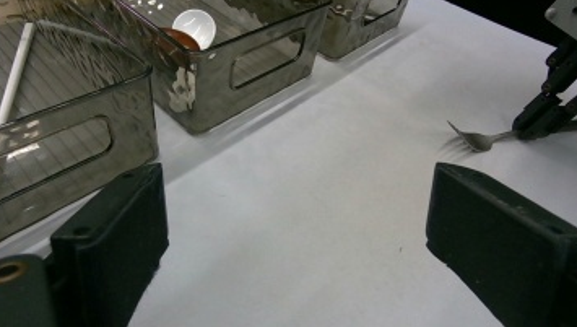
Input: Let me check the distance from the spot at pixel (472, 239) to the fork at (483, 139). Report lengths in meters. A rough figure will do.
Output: 0.29 m
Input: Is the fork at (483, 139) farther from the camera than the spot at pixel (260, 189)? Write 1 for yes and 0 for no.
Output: 1
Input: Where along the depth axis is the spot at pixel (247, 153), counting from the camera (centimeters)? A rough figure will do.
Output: 27 cm
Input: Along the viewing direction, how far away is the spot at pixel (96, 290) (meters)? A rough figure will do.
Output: 0.06 m
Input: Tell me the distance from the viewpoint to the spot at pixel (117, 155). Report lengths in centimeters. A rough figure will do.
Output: 22 cm
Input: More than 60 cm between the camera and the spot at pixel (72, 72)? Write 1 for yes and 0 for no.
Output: 0
